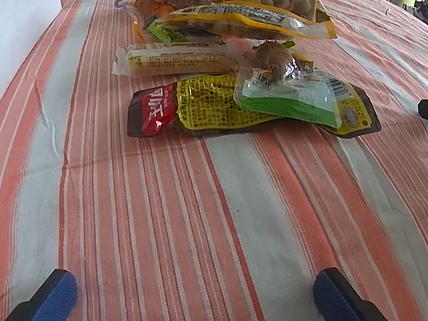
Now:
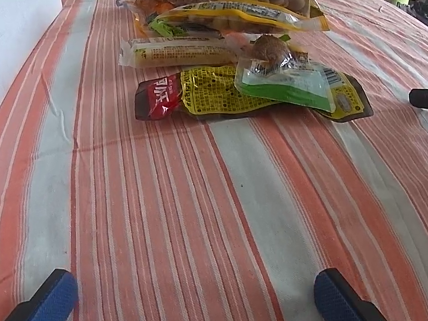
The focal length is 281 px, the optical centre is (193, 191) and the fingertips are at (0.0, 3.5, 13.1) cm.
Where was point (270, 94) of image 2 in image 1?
[272, 108]
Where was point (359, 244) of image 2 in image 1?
[361, 276]
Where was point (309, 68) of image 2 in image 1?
[314, 79]
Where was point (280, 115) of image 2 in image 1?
[282, 130]
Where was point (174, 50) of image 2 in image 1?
[171, 57]
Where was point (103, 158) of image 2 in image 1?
[94, 177]
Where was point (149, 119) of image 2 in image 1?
[142, 136]
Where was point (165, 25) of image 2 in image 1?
[163, 29]
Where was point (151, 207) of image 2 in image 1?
[141, 230]
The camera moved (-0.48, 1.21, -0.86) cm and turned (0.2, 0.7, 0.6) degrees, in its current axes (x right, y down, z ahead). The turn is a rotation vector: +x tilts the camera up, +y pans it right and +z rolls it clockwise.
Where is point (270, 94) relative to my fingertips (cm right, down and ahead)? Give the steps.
Same point in image 1: (272, 108)
Lens distortion: too large to triangulate
Estimated depth ≈ 16.0 cm
Right of the camera ≈ 4.7 cm
Down from the camera ≈ -5.9 cm
From the fingertips = (right, down, depth) − fingertips = (4.7, -5.9, 16.0) − (0.0, 3.5, 13.1) = (4.7, -9.4, 2.9) cm
If I closed now, would that point be between the fingertips? no
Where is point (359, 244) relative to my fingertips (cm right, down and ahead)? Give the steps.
Same point in image 1: (361, 276)
Lens distortion: too large to triangulate
Estimated depth ≈ 11.8 cm
Right of the camera ≈ 8.1 cm
Down from the camera ≈ 2.6 cm
From the fingertips = (right, down, depth) − fingertips = (8.1, 2.6, 11.8) − (0.0, 3.5, 13.1) = (8.1, -0.9, -1.3) cm
If I closed now, would that point be between the fingertips? no
